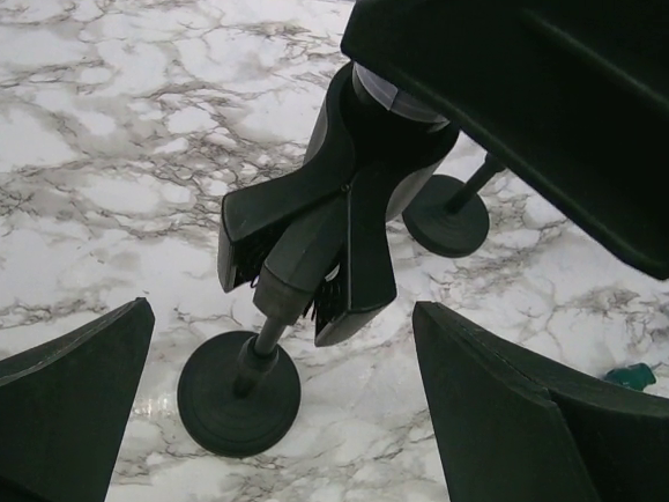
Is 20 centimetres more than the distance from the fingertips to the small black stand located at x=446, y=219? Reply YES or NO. NO
